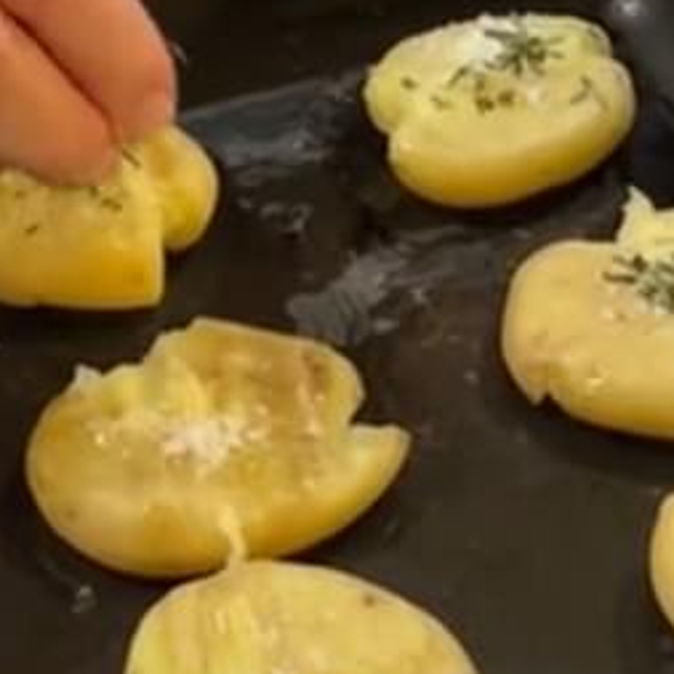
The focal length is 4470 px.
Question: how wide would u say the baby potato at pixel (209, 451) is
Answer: 44 millimetres

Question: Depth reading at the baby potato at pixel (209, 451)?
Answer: 814 millimetres

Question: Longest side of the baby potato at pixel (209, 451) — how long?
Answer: 68 millimetres

